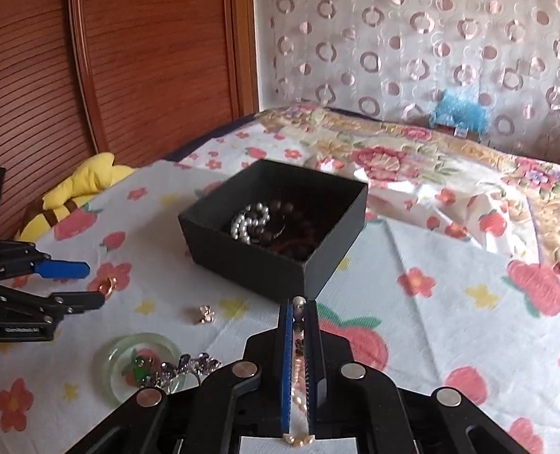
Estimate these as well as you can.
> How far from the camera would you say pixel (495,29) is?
46.7 inches
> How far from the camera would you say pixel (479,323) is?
8.2 inches
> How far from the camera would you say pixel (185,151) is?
41.2 inches
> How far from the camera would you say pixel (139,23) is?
30.4 inches
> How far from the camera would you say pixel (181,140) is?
44.6 inches
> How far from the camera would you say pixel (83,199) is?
23.4 inches
